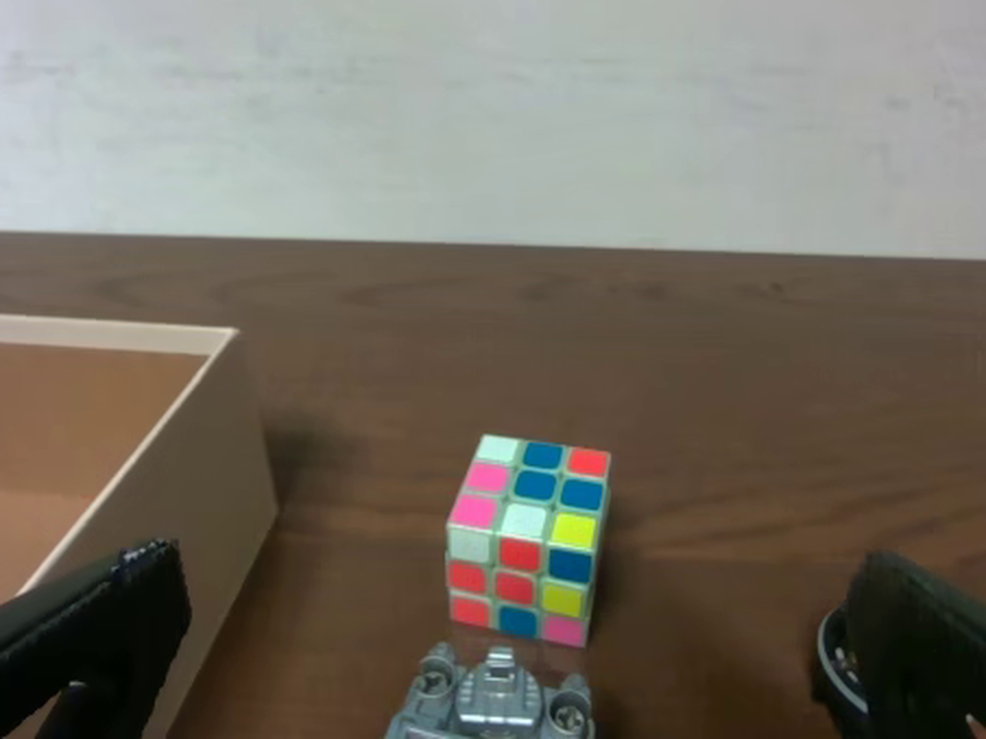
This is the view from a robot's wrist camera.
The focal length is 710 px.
How wide is the colour cube, so I know how far to open the claw?
a. 55 mm
b. 113 mm
c. 13 mm
d. 27 mm
Answer: a
